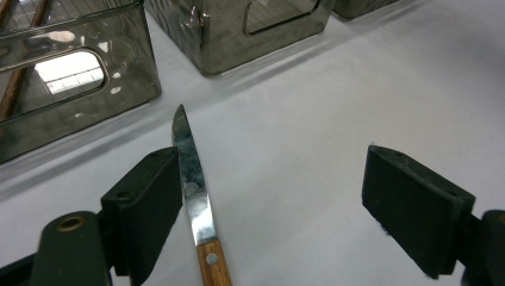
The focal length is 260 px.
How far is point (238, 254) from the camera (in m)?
0.15
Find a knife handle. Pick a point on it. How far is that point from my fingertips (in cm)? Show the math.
Where the fingertips would meet: pixel (274, 160), depth ≈ 11.4 cm
Knife handle: pixel (212, 266), depth ≈ 13.6 cm
Forward = object depth - fingertip depth = 13.6 - 11.4 = 2.2 cm
Right of the fingertips ≈ -3.1 cm
Down from the fingertips ≈ 5.8 cm
Straight-line distance = √(forward² + right² + down²) = √(2.2² + (-3.1)² + 5.8²) = 6.9 cm
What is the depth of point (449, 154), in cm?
20.7
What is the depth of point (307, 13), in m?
0.24
